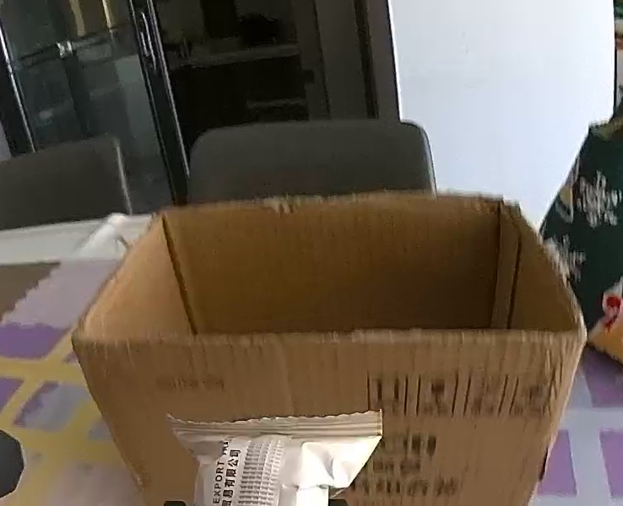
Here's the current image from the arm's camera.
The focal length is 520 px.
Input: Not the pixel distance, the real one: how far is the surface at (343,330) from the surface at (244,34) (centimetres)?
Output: That's roughly 330.1cm.
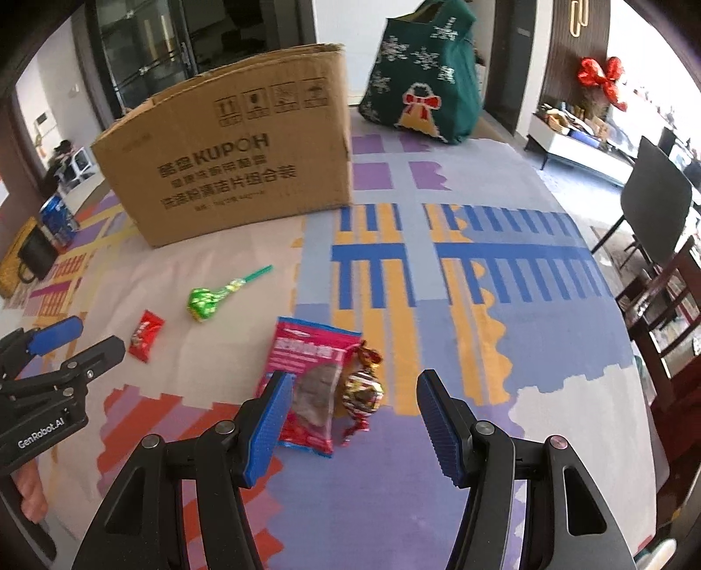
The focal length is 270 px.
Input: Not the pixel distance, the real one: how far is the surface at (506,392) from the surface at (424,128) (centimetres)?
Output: That's roughly 32.8cm.
